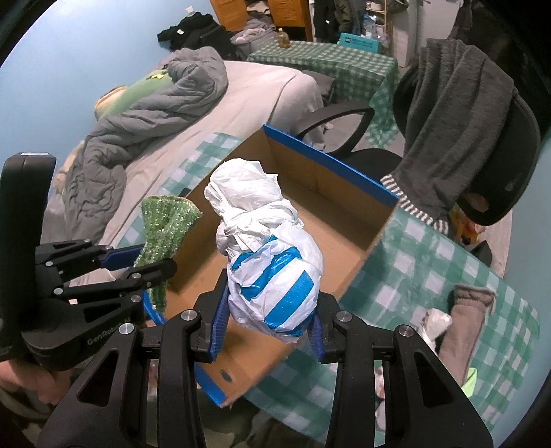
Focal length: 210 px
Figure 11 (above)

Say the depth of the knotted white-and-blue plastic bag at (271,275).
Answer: ~3.4 in
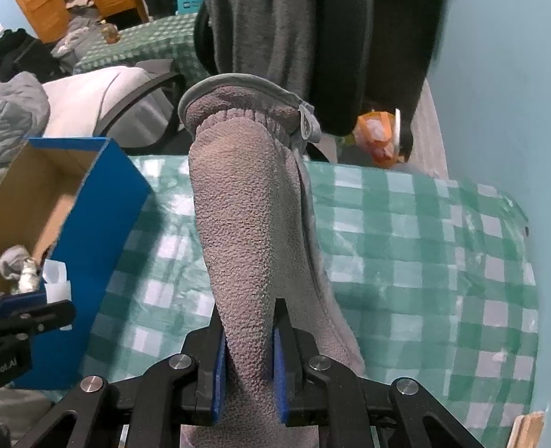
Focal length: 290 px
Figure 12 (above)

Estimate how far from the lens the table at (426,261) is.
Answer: ~11.5 in
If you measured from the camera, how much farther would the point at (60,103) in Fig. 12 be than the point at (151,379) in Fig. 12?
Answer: ~36.3 in
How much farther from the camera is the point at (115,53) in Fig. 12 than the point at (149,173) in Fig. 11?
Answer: 17.0 in
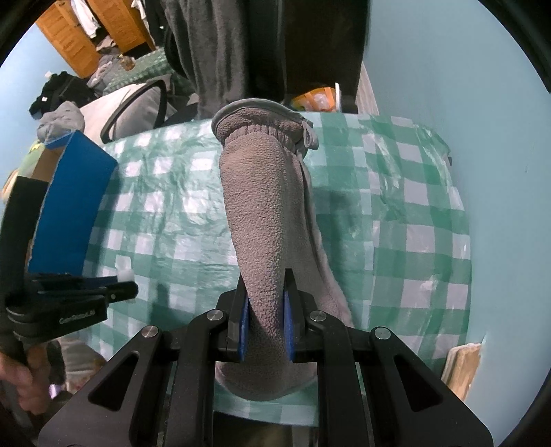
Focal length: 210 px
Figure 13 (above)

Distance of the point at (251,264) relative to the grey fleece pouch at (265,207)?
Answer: ~1.2 in
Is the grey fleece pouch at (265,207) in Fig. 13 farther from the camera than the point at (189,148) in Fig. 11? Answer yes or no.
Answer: no
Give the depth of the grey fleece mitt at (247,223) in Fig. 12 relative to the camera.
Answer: ~4.5 in
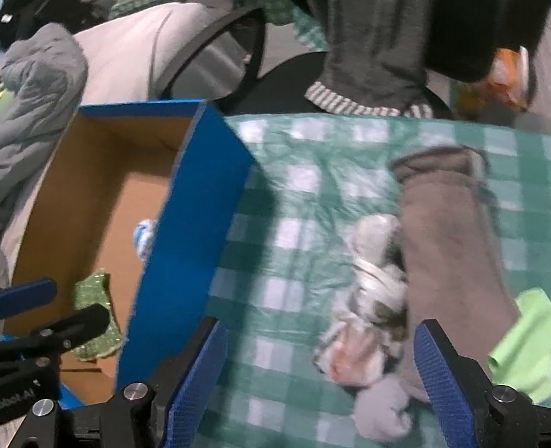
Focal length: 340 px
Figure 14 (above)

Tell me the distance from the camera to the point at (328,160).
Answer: ~13.4 in
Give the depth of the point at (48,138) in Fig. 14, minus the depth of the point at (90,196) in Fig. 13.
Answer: 27.7 in
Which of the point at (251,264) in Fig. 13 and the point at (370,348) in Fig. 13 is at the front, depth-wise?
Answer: the point at (370,348) in Fig. 13
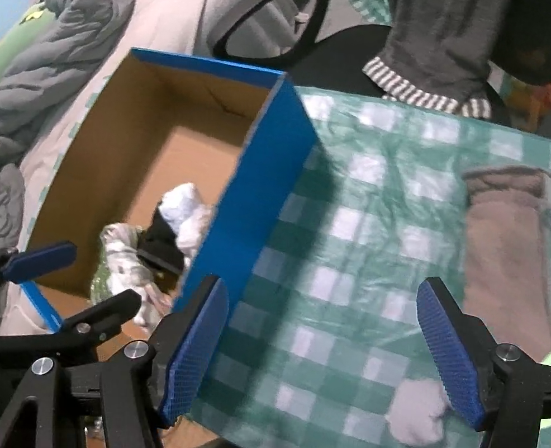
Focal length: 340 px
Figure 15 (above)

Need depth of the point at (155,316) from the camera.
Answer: ~11.6 in
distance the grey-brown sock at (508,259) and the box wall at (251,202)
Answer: ~8.2 in
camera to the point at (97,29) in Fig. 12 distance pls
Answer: ~57.4 in
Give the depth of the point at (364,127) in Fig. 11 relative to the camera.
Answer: ~23.0 in
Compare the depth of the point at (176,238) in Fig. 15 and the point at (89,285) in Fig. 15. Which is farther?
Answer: the point at (89,285) in Fig. 15
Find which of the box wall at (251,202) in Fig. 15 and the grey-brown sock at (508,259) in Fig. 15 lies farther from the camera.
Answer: the box wall
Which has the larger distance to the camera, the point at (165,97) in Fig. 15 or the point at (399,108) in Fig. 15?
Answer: the point at (165,97) in Fig. 15
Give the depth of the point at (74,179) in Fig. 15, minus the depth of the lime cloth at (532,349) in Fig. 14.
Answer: 5.8 in
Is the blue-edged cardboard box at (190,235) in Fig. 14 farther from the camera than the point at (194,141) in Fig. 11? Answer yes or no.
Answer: no
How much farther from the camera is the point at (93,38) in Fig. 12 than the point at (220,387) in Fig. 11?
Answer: 49.6 in
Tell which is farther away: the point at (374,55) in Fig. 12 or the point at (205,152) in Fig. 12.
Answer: the point at (374,55) in Fig. 12
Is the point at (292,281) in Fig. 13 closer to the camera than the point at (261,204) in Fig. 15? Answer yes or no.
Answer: yes
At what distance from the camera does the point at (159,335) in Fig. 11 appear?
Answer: ~2.7 in
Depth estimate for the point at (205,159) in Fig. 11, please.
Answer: ~17.8 in
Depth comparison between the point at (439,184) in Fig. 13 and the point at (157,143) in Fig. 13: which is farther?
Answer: the point at (157,143) in Fig. 13
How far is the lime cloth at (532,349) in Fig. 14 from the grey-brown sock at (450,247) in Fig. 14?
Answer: ~4.6 in
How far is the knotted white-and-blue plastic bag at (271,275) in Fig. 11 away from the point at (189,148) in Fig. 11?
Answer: ~36.4 in
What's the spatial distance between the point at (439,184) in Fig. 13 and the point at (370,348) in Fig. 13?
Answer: ~9.5 in
